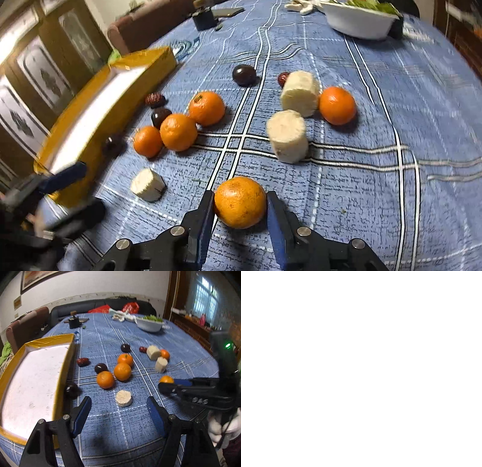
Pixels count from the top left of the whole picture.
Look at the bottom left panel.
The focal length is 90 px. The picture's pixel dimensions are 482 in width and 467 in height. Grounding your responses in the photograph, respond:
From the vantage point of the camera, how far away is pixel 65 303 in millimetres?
1180

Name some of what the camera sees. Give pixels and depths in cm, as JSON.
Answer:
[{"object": "white round slice", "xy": [124, 398], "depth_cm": 15.1}, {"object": "gold-rimmed white tray", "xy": [66, 362], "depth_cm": 18.2}, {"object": "black box", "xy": [74, 322], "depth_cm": 39.0}, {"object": "dark plum", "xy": [72, 389], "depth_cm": 15.0}]

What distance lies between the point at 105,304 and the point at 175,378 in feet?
4.796

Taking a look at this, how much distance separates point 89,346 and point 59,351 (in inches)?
3.99

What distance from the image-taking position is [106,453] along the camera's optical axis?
0.092 metres

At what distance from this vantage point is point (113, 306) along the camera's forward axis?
1.219m

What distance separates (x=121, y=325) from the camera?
17.19 inches

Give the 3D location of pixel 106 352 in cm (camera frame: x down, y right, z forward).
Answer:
(-4.7, -3.8, 26.6)

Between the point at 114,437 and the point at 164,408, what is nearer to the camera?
the point at 164,408

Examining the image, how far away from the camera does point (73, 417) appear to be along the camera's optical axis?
6.9 centimetres

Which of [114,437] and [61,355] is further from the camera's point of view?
[61,355]

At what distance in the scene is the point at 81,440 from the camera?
0.335 ft

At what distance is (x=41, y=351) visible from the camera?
245mm

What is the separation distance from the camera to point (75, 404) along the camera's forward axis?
0.481 ft

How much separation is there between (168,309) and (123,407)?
183.5 centimetres

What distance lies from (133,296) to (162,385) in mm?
1801

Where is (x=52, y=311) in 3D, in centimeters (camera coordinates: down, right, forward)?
(-97.8, -112.7, 104.6)

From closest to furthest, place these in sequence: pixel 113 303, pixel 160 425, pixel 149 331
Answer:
pixel 160 425, pixel 149 331, pixel 113 303
